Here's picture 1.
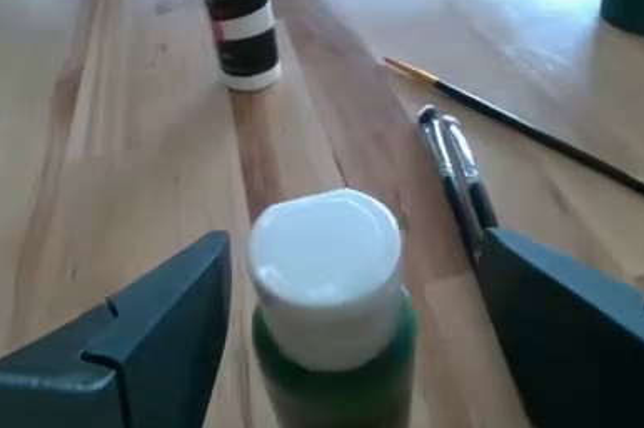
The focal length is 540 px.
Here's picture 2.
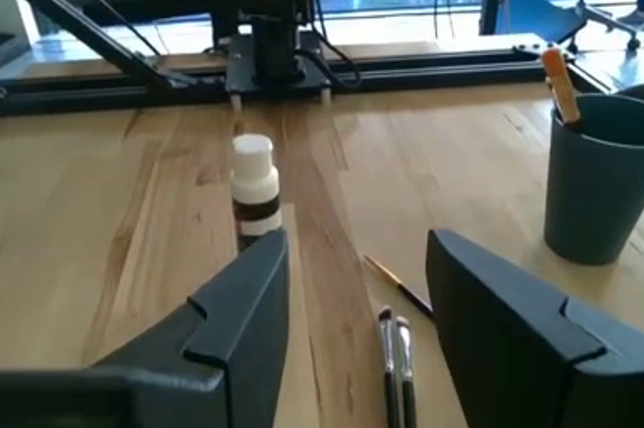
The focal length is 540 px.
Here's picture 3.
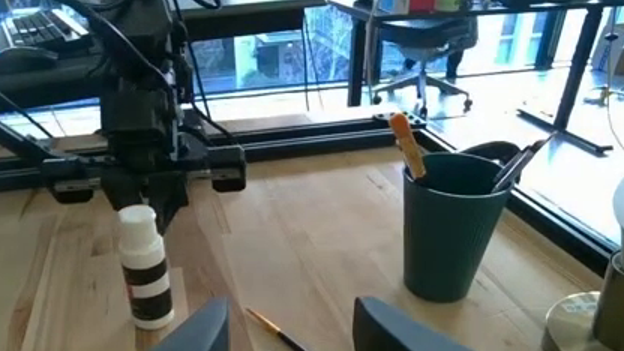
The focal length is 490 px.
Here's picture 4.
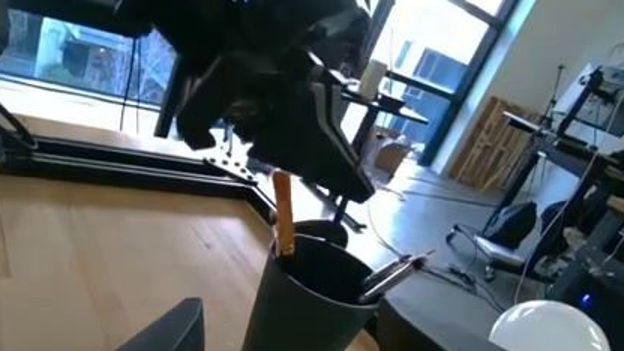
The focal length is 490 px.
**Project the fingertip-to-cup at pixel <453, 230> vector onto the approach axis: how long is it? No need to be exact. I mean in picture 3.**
About 24 centimetres.

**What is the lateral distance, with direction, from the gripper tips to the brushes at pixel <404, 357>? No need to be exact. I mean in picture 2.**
Right: 4 centimetres.

